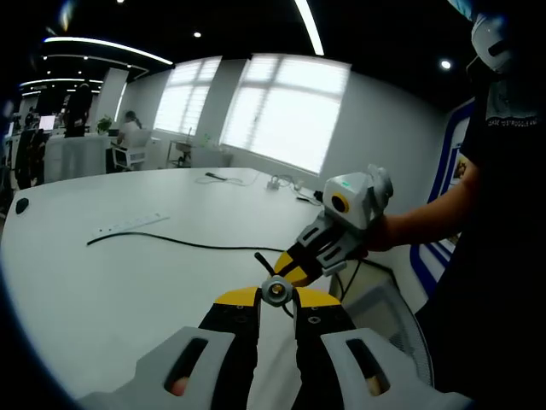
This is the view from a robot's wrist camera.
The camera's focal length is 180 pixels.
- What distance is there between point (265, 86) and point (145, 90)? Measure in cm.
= 444.9
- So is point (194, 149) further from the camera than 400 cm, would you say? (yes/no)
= no
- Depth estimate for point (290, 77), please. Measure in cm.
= 229.6
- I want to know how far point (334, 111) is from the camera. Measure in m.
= 2.161
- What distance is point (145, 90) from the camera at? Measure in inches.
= 143.2
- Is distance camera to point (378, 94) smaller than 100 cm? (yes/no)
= no
